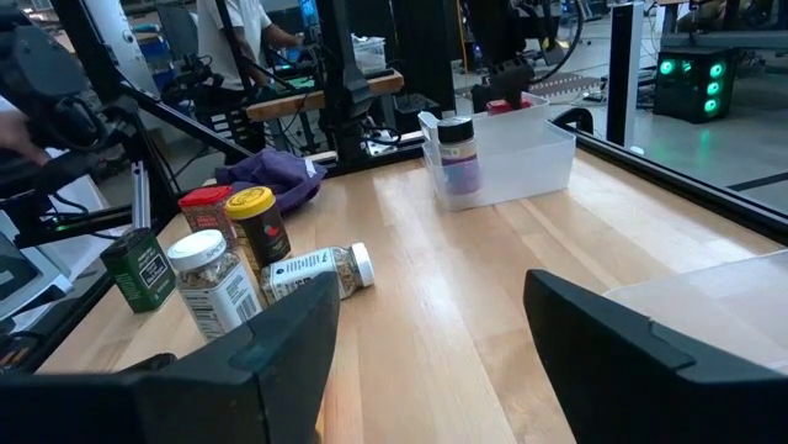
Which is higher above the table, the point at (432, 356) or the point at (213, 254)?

The point at (213, 254) is higher.

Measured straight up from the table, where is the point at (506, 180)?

Its height is 1.2 inches.

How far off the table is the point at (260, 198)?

It's 4.3 inches up.

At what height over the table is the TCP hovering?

I'd estimate 7.2 inches.

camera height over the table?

The camera is at 9.8 inches.

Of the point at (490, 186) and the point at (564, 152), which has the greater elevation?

It's the point at (564, 152).

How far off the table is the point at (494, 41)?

It's 7.5 inches up.

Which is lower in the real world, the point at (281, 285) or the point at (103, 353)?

The point at (103, 353) is lower.

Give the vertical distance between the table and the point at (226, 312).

It's 1.9 inches up.

